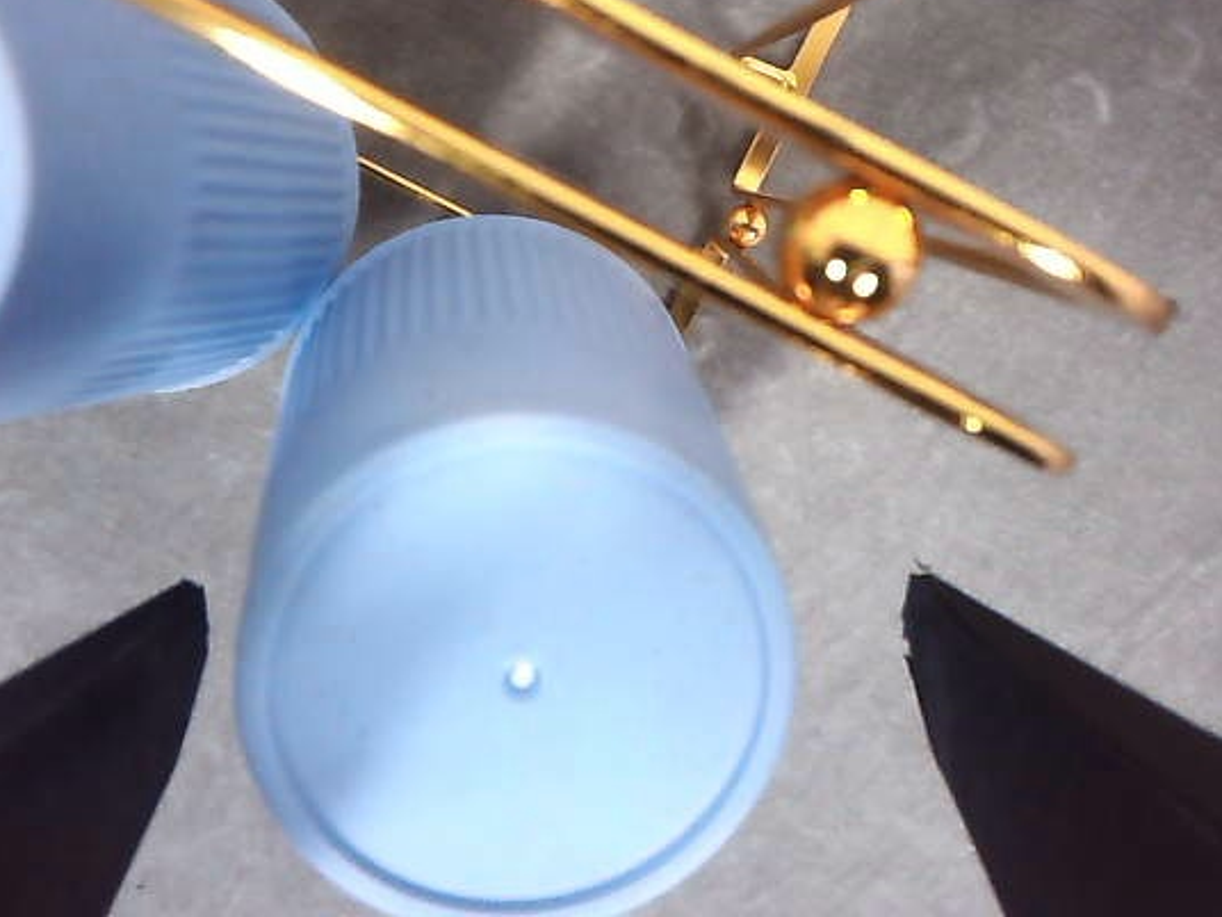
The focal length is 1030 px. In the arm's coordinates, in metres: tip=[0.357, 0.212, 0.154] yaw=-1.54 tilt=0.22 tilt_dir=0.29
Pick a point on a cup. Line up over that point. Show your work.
Cup: at (518, 669)
Going straight down, the gripper lands at: (564, 613)
Offset right in the image ≈ -0.004 m
Offset up in the image ≈ 0.004 m
Image right, in the arm's axes = (cos(yaw), sin(yaw)) = (cos(-1.54), sin(-1.54)) = (0.031, -1.000)
Image up, in the arm's axes = (-sin(yaw), cos(yaw)) = (1.000, 0.031)
Move = offset right × image right + offset up × image up = -0.004 × (0.031, -1.000) + 0.004 × (1.000, 0.031) = (0.004, 0.004) m
Goal = tip + move = (0.357, 0.212) + (0.004, 0.004) = (0.361, 0.216) m
Distance to move = √(0.004² + 0.004²) = 0.006 m
Already lined up (within 0.02 m)? 0.006 < 0.02, so yes
